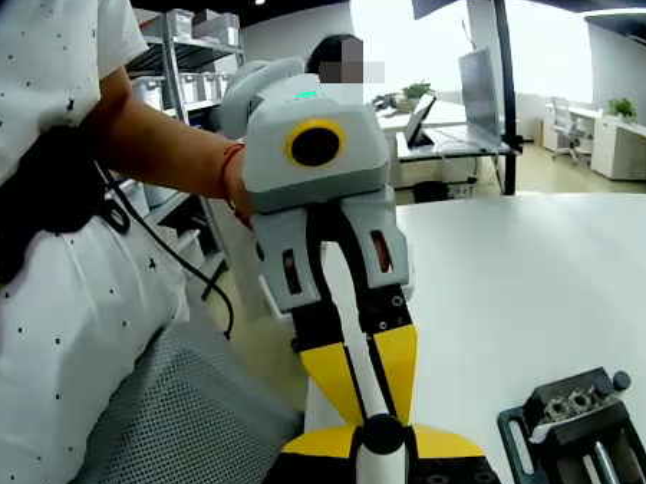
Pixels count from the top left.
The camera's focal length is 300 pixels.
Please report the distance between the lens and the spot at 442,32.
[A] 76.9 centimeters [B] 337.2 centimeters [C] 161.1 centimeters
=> B
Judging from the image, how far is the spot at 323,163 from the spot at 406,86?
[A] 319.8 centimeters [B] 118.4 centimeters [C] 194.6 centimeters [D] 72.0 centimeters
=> A
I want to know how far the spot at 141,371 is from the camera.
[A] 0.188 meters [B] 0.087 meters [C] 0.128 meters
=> A
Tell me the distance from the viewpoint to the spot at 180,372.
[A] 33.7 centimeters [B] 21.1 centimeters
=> B
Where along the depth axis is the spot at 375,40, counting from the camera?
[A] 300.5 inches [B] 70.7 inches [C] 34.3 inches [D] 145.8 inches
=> D
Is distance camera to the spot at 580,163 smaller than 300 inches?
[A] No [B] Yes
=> B
